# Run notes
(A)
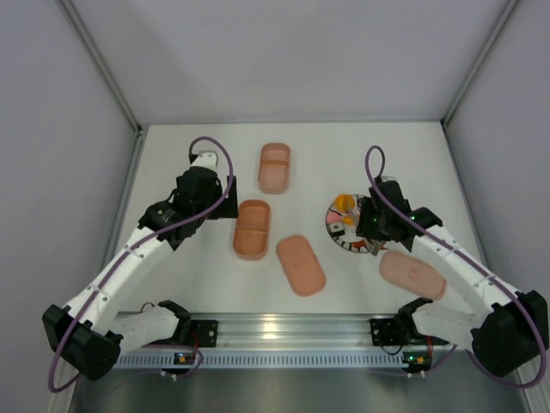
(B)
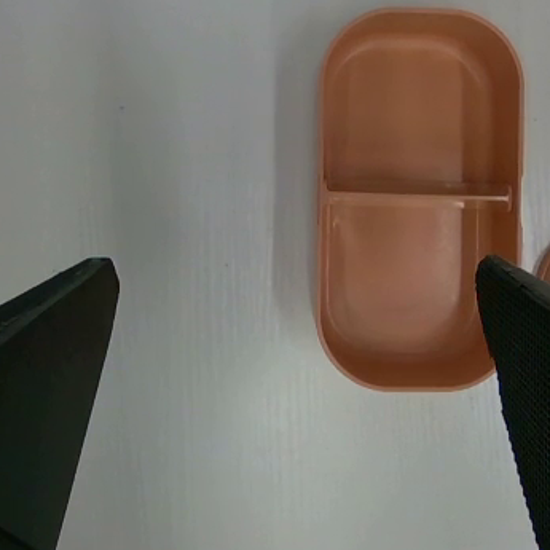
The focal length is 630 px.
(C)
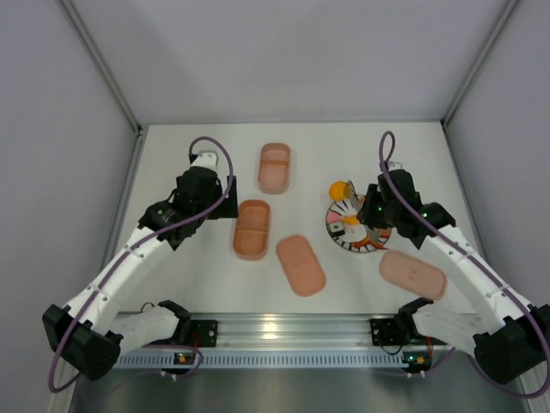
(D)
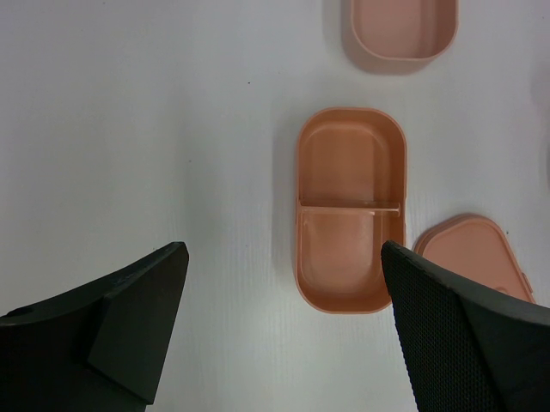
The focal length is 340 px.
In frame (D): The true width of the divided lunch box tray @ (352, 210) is 4.0 inches.
